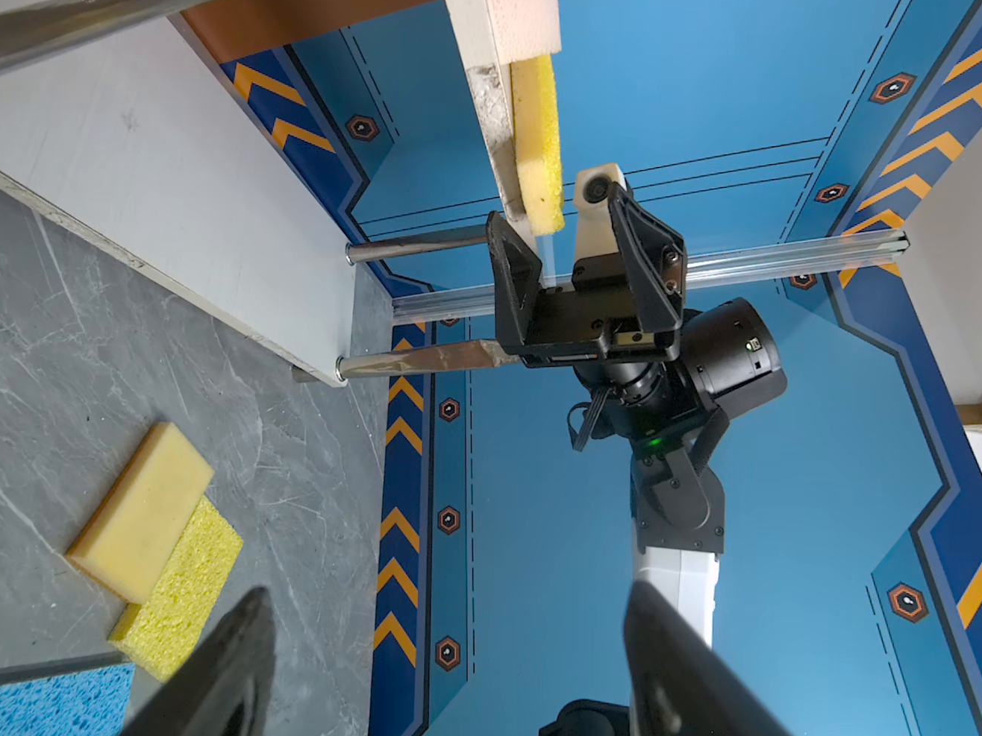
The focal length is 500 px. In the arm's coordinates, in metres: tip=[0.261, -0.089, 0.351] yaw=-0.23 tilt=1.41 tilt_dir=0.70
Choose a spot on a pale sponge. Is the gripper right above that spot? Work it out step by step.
Pale sponge: at (124, 545)
Spot straight below the gripper: left of the picture
Gap right in the picture ≈ 0.229 m
Gap up in the picture ≈ 0.034 m
Picture right, in the arm's axes = (cos(yaw), sin(yaw)) = (cos(-0.23), sin(-0.23)) = (0.974, -0.228)
Picture up, in the arm's axes = (-sin(yaw), cos(yaw)) = (0.228, 0.974)
Move = gap right * picture right + gap up * picture up = 0.229 * (0.974, -0.228) + 0.034 * (0.228, 0.974) = (0.231, -0.019) m
New position = tip + move = (0.261, -0.089) + (0.231, -0.019) = (0.492, -0.108) m
Distance to move = sqrt(0.231^2 + (-0.019)^2) = 0.232 m
Lined up (within 0.02 m)? 0.232 >= 0.02, so no
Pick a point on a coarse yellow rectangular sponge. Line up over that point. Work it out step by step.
Coarse yellow rectangular sponge: at (159, 628)
Spot straight below the gripper: left of the picture
Gap right in the picture ≈ 0.291 m
Gap up in the picture ≈ -0.022 m
Picture right, in the arm's axes = (cos(yaw), sin(yaw)) = (cos(-0.23), sin(-0.23)) = (0.974, -0.228)
Picture up, in the arm's axes = (-sin(yaw), cos(yaw)) = (0.228, 0.974)
Move = gap right * picture right + gap up * picture up = 0.291 * (0.974, -0.228) + (-0.022) * (0.228, 0.974) = (0.278, -0.088) m
New position = tip + move = (0.261, -0.089) + (0.278, -0.088) = (0.539, -0.177) m
Distance to move = sqrt(0.278^2 + (-0.088)^2) = 0.292 m
Lined up to begin with (within 0.02 m)? 0.292 >= 0.02, so no
